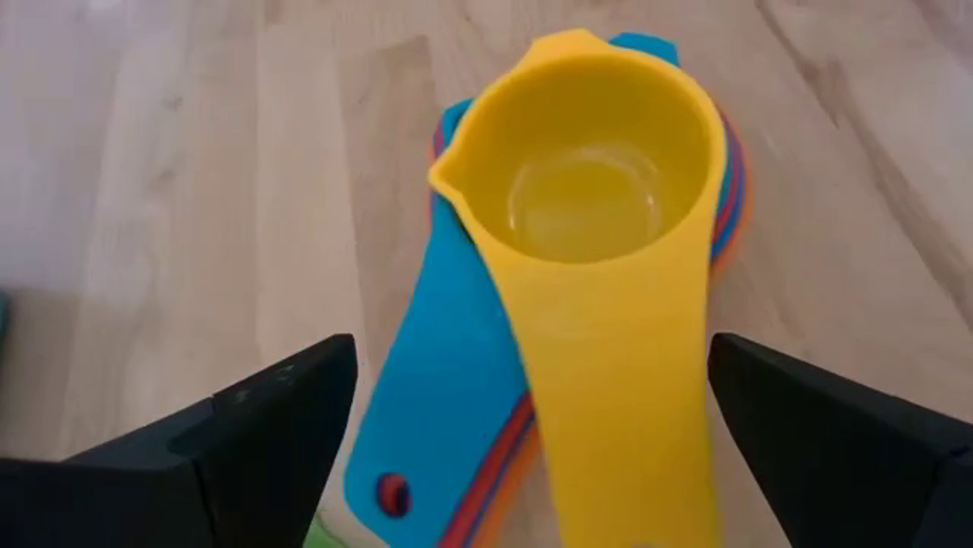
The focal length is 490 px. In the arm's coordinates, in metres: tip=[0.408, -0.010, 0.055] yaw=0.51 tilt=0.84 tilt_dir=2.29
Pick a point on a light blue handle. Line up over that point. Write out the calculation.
Light blue handle: pixel (434, 379)
Spot straight below the gripper: (536, 364)
Gap right in the picture: about -0.024 m
Gap up in the picture: about -0.002 m
Picture right, in the arm's axes = (cos(yaw), sin(yaw)) = (cos(0.51), sin(0.51)) = (0.873, 0.488)
Picture up, in the arm's axes = (-sin(yaw), cos(yaw)) = (-0.488, 0.873)
Move = gap right * picture right + gap up * picture up = -0.024 * (0.873, 0.488) + (-0.002) * (-0.488, 0.873) = (-0.020, -0.013) m
Goal = tip + move = (0.408, -0.010) + (-0.020, -0.013) = (0.388, -0.023) m
Distance to move = sqrt((-0.020)^2 + (-0.013)^2) = 0.024 m
Lined up already (within 0.02 m)? 0.024 >= 0.02, so no
